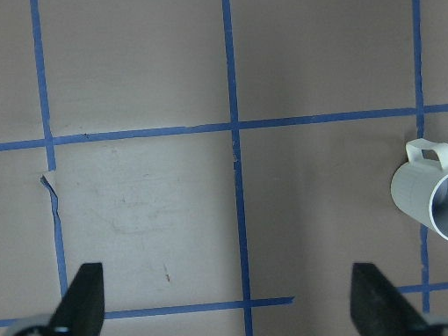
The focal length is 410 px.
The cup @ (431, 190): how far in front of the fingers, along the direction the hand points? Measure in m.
0.285
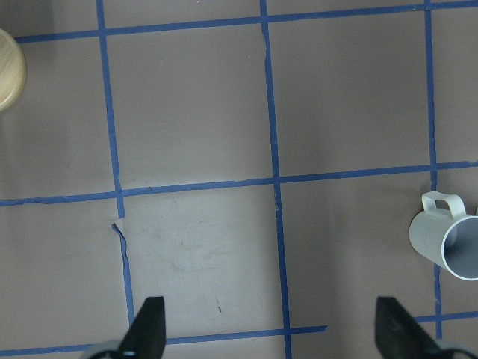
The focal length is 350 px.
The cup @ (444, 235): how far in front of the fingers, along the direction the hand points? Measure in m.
0.285
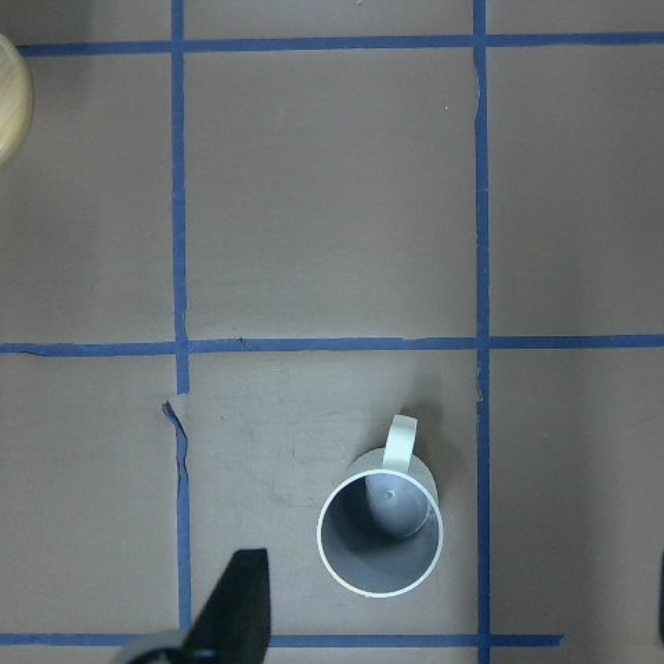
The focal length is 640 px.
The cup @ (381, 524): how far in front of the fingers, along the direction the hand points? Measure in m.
0.343
